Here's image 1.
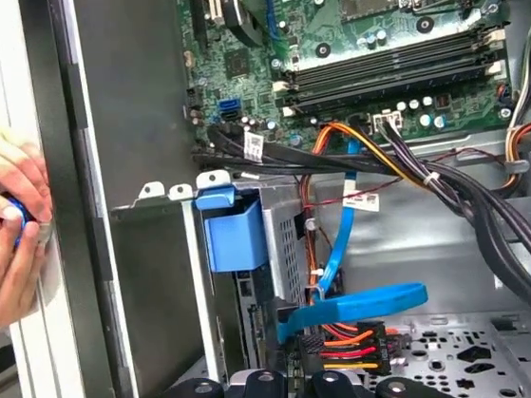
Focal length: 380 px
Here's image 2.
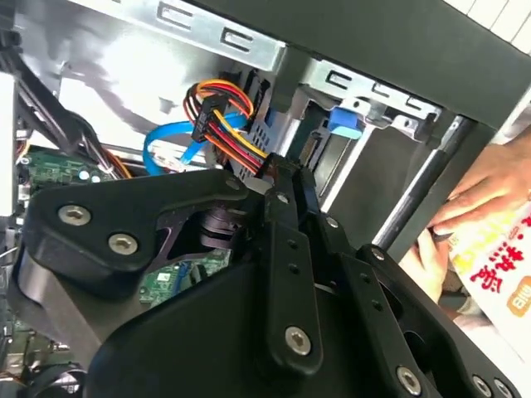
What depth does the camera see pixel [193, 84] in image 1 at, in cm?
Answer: 33.1 cm
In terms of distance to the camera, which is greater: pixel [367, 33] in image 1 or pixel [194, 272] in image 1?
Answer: Pixel [367, 33] in image 1
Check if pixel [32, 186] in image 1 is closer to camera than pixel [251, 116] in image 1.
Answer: No
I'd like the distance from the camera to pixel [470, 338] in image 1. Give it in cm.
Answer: 26.9 cm
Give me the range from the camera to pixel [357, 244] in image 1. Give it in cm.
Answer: 31.4 cm
